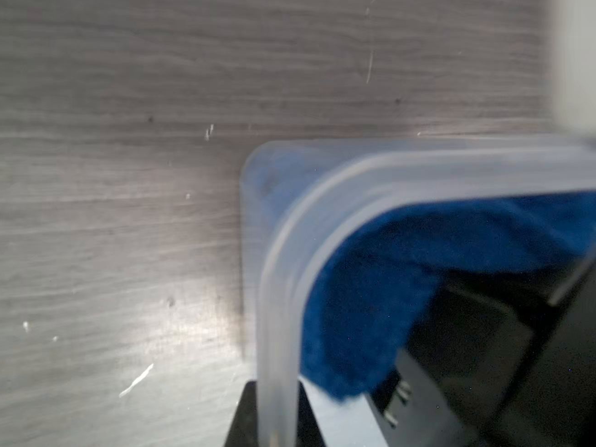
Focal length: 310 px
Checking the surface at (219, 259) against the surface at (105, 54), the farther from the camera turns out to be the surface at (219, 259).
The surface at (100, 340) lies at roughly 134 mm from the camera.
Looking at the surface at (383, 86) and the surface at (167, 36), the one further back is the surface at (383, 86).
